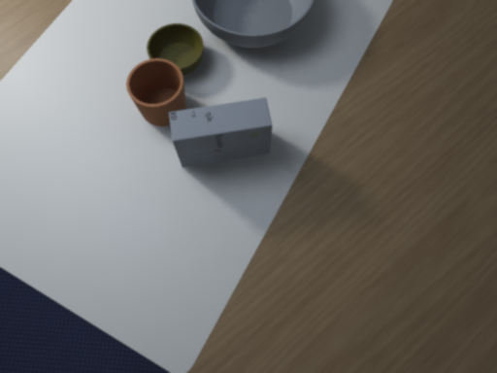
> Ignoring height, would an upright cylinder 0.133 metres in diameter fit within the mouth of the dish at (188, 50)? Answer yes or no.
No
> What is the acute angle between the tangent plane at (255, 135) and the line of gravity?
0 degrees
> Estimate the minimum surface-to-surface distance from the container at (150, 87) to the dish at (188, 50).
0.006 metres
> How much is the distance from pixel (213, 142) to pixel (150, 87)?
0.127 metres
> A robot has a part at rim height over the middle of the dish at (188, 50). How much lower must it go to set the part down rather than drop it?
0.023 metres
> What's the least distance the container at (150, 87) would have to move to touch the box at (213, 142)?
0.020 metres
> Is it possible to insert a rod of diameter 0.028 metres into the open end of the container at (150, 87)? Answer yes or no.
Yes
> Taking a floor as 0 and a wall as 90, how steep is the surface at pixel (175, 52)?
0 degrees
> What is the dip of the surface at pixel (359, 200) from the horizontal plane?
0 degrees
